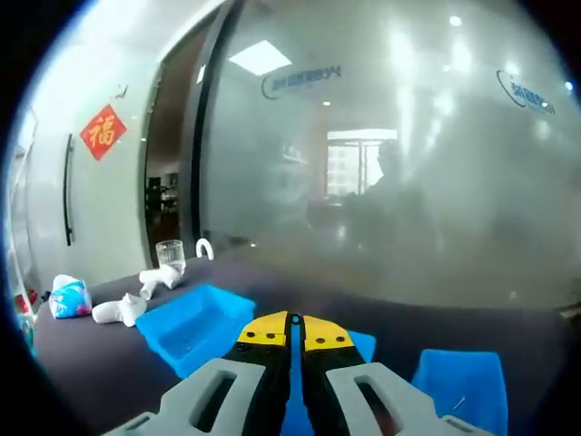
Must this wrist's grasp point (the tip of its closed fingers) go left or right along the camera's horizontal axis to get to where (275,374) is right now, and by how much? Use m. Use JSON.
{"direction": "left", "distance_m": 0.020}

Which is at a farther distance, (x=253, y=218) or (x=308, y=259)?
(x=253, y=218)

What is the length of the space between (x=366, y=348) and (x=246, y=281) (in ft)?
1.124

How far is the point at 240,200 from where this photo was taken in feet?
1.802

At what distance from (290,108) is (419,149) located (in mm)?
320

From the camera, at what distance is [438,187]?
0.299 meters

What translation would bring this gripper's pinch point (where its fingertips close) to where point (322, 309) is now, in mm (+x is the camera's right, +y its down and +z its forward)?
(32, 108, 218)

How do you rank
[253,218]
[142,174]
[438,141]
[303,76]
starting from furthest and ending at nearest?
[142,174]
[253,218]
[303,76]
[438,141]

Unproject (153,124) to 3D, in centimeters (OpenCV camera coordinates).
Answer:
(-107.6, -73.3, 96.4)

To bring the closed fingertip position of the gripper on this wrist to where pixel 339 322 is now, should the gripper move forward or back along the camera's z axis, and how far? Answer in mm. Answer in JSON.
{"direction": "forward", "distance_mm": 177}

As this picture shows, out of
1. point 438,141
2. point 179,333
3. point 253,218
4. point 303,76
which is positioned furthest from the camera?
point 253,218

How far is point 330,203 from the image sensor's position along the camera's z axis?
1.368ft

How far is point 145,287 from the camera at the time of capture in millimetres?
306

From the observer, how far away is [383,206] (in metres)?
0.363

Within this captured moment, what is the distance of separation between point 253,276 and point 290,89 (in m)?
0.499

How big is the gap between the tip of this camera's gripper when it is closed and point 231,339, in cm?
17.0

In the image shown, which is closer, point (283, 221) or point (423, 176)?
point (423, 176)

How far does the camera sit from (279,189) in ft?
1.562

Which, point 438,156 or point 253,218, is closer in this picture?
point 438,156

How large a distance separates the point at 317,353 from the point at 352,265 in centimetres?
37.1

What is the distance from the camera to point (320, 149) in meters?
0.406

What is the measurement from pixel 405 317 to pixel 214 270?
0.488m

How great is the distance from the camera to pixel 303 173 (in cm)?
43.6

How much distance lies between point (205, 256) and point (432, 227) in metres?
0.654

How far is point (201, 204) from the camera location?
63.8 centimetres

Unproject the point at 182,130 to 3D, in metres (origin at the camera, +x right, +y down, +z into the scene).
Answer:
(-0.459, -0.369, 0.585)

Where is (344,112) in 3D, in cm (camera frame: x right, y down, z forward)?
(9.6, -24.6, 36.3)
